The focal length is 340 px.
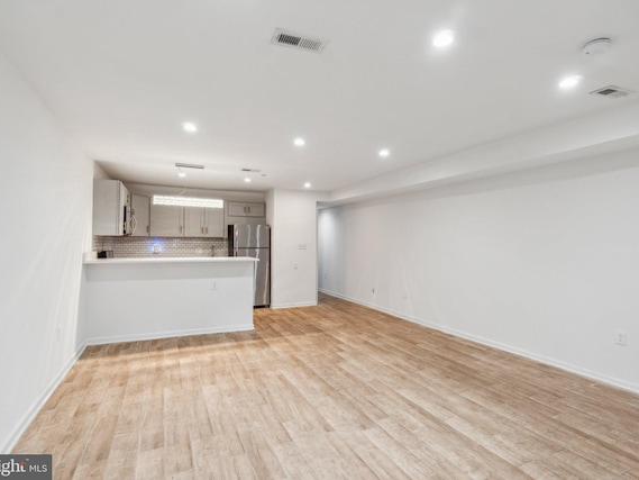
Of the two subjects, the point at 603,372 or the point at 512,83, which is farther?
the point at 603,372

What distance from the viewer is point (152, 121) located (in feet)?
11.0

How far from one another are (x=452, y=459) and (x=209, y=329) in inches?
154

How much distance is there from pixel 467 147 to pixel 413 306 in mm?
2905

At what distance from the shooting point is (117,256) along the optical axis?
6.83 meters

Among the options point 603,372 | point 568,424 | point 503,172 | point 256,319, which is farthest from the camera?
point 256,319

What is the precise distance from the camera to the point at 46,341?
3.00 m

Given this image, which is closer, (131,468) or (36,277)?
(131,468)

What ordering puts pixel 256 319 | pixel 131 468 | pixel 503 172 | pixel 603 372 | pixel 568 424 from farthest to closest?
pixel 256 319
pixel 503 172
pixel 603 372
pixel 568 424
pixel 131 468

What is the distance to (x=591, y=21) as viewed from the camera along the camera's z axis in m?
1.73

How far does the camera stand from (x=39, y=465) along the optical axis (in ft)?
6.97

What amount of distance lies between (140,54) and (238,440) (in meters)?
2.64

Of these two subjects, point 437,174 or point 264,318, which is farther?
point 264,318

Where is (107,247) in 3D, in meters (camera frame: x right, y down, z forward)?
(-4.05, 0.15, 6.63)

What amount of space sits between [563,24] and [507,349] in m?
3.73

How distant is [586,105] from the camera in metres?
2.76

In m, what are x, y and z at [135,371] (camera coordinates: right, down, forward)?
(-1.95, 1.40, 3.67)

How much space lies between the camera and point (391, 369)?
3.67 m

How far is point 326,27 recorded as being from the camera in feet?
6.08

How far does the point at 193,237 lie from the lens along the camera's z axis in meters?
7.56

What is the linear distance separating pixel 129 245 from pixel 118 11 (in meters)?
6.15

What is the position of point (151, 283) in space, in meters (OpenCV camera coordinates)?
(-2.38, 0.62, 4.89)

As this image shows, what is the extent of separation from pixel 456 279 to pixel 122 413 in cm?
435
